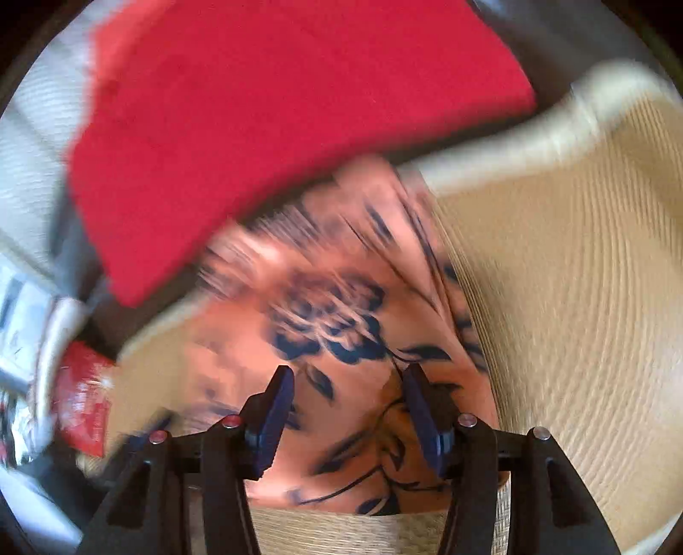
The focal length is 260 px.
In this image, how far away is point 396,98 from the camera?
0.873ft

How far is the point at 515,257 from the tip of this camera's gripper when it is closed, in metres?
0.150

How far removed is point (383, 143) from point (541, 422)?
1.136ft

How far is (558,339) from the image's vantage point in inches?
5.09

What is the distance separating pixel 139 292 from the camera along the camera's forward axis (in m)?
0.465

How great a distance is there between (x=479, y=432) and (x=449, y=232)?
0.175 m

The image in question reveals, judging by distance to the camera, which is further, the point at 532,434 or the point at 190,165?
the point at 190,165

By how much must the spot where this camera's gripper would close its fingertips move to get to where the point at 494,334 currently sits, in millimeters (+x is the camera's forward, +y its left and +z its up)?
(25, -98, 13)

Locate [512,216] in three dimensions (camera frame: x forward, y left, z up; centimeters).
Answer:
(18.2, -14.2, 7.0)

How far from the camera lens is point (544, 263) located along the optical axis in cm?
15.4

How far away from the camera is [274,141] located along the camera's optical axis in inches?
12.13

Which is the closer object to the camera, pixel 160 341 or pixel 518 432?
pixel 518 432

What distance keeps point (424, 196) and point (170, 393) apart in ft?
1.340

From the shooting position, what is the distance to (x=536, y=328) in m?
0.140

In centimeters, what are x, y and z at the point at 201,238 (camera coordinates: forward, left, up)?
(39.7, 25.0, 10.5)

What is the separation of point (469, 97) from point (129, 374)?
779 millimetres

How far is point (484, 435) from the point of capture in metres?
0.066

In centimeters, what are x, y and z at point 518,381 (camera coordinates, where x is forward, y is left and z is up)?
(13.3, -10.9, -5.2)

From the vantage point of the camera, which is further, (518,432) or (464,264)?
(464,264)

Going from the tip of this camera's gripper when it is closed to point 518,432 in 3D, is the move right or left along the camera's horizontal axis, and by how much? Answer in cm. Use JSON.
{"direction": "right", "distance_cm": 10.5}

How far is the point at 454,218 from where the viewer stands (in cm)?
20.8

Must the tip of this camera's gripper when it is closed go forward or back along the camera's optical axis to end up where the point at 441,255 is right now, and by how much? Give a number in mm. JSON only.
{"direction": "forward", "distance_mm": 51}

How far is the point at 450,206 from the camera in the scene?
0.709 feet

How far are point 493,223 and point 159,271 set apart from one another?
0.564 meters

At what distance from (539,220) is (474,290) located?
0.092m

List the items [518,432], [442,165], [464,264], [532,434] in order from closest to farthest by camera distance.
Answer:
[532,434], [518,432], [464,264], [442,165]

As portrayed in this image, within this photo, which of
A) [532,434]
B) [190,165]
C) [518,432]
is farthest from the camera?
[190,165]
